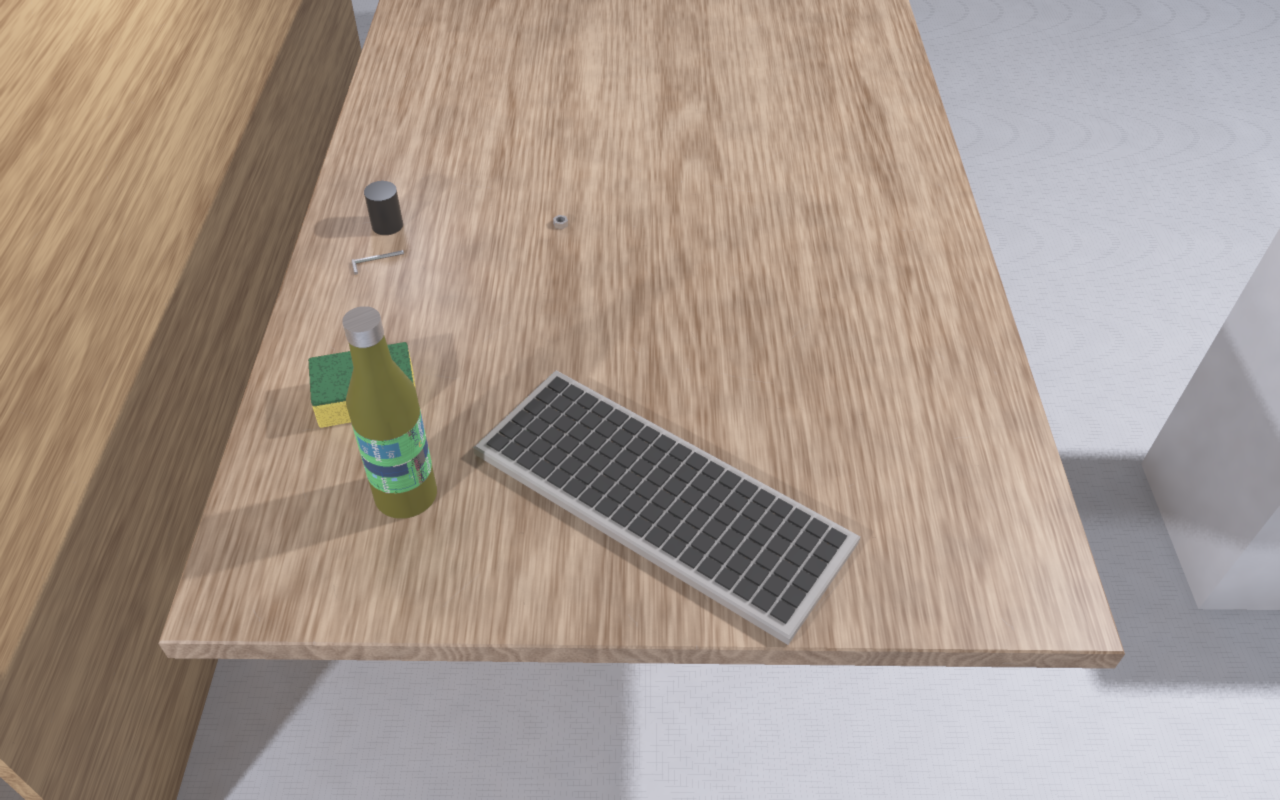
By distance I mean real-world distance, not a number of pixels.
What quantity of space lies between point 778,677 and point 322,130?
1387 millimetres

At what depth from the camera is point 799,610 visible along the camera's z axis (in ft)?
3.019

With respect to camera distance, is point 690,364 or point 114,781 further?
point 114,781

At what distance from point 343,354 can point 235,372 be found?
688mm

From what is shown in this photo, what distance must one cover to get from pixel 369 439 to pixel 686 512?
11.58 inches

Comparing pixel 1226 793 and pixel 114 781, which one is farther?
pixel 1226 793

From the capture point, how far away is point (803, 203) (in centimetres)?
132.2

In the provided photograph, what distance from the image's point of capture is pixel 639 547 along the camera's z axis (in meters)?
0.963

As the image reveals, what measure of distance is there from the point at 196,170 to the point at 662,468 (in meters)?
0.921

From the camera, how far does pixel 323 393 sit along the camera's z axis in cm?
104.8

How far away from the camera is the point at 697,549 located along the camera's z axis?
3.150 feet

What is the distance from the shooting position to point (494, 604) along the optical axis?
3.072 ft

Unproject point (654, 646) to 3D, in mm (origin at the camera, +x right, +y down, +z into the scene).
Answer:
(12, 212, 911)

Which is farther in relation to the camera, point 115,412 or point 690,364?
point 115,412

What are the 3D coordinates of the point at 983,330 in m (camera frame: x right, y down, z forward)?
(0.381, -0.077, 1.175)

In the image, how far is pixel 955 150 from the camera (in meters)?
1.402

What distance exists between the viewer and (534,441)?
3.421 feet
